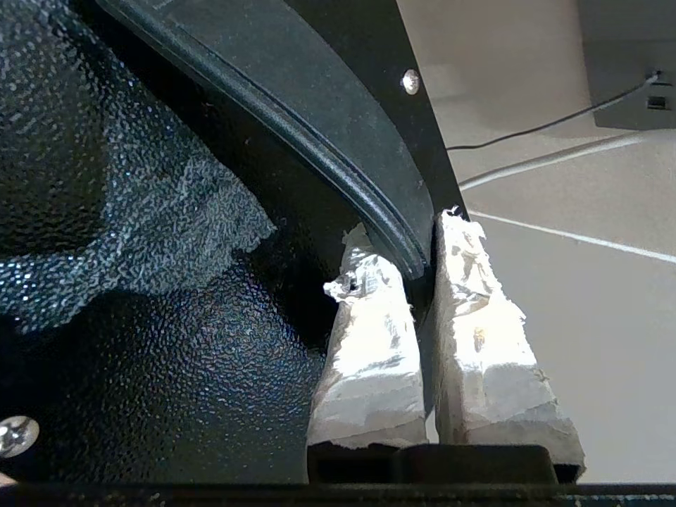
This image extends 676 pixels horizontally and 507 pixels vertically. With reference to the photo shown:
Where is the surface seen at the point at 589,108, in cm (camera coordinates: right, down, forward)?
(18.7, -10.8, 32.1)

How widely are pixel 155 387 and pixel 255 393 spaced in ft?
0.10

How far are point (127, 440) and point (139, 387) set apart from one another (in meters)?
0.01

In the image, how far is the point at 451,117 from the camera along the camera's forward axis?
414 millimetres

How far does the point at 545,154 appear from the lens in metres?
0.40

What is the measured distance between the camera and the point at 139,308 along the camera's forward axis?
4.74 inches

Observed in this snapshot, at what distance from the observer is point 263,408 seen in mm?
146

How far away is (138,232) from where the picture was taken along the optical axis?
0.383ft

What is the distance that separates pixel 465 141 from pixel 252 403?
0.36 metres

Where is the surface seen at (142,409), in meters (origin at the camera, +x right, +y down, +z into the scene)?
(-0.052, 0.042, 0.125)

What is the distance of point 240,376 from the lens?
5.51 inches

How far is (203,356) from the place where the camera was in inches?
5.22

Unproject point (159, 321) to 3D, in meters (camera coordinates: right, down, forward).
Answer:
(-0.047, 0.018, 0.124)

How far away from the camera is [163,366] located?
0.416ft

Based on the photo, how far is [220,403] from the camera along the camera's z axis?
13.8cm
